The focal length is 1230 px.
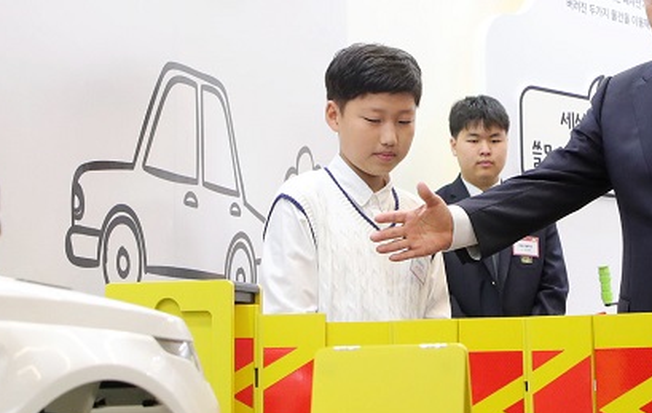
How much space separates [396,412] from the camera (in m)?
1.20

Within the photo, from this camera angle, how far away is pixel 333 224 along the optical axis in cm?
261

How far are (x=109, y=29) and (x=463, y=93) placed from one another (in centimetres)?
220

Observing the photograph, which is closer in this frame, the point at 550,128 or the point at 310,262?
the point at 310,262

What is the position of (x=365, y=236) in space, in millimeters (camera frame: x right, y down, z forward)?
(85, 64, 2614)

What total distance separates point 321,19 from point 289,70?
14.1 inches

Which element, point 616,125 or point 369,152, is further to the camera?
point 369,152

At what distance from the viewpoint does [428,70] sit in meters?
4.69

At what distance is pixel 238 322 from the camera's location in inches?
75.3

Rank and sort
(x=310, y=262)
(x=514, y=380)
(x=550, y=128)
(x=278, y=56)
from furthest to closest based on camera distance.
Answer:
(x=550, y=128) > (x=278, y=56) > (x=310, y=262) > (x=514, y=380)

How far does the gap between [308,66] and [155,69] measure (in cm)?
115

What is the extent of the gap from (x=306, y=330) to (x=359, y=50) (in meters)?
0.98

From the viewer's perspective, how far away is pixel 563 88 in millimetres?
4855

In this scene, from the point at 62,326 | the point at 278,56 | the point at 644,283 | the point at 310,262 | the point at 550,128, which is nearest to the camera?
the point at 62,326

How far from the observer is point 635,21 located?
5281 millimetres

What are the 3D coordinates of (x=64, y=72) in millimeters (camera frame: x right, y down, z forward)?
(-528, -271, 2555)

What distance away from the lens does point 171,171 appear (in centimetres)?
303

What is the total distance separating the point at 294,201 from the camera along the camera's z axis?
258 cm

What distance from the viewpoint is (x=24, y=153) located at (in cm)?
239

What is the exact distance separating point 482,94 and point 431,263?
1907 mm

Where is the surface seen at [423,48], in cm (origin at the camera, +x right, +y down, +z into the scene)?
(37, -60, 468)

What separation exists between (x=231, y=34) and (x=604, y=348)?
6.46 feet

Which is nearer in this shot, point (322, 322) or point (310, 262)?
point (322, 322)
